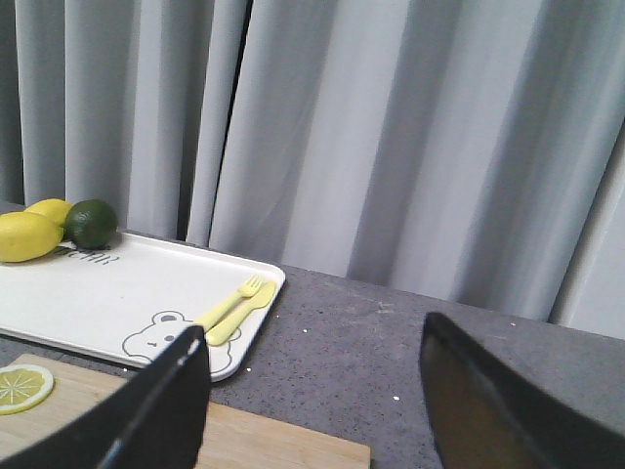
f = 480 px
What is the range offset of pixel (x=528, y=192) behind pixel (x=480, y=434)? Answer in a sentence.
How much farther pixel (x=528, y=192) is than pixel (x=480, y=434) from the camera: 0.606 m.
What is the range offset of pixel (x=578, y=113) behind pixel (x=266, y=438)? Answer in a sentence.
How much farther pixel (x=578, y=113) is than pixel (x=266, y=438) from the camera: 0.238 m.
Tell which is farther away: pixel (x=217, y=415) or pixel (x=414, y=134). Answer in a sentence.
Of pixel (x=217, y=415) and pixel (x=414, y=134), the one sitting further away is pixel (x=414, y=134).
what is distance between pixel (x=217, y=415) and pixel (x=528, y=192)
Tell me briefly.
Straight-line distance, pixel (x=217, y=415) to pixel (x=528, y=192): 0.520 m.
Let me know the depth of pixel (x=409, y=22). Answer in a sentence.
The camera sees pixel (x=409, y=22) at a depth of 0.607 m.
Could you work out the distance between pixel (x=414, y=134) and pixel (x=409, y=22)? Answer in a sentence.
The straight-line distance between pixel (x=414, y=134) and pixel (x=409, y=22) is 0.146 m.
